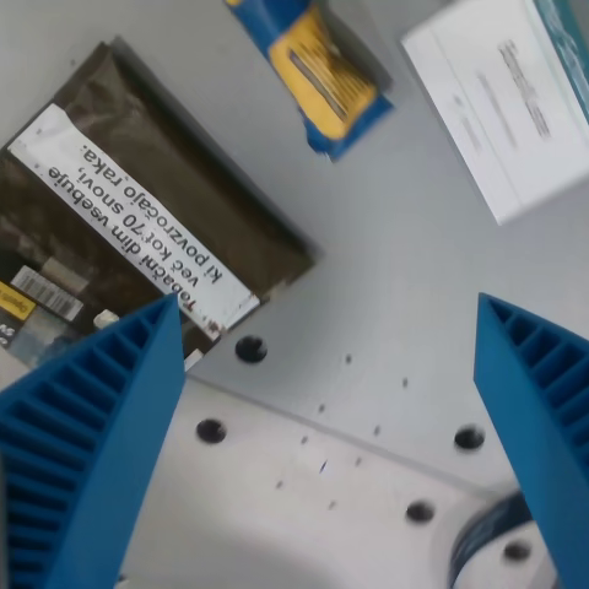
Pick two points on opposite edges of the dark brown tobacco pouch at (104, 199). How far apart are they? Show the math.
Real span ≈ 14.3 cm
Opposite edges: (29, 122), (229, 328)
Apparent span = √((229 - 29)² + (328 - 122)²) = 287 px
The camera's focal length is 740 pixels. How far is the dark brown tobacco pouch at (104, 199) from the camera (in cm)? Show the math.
Depth = focal length × real span / apparent span = 740 × 14.3 / 287 = 36.9 cm
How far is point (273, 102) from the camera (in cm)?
36.0
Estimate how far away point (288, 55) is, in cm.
32.0
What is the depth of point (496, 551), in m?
0.48
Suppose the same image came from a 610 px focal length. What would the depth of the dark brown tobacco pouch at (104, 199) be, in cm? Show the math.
Depth = focal length × real span / apparent span = 610 × 14.3 / 287 = 30.4 cm
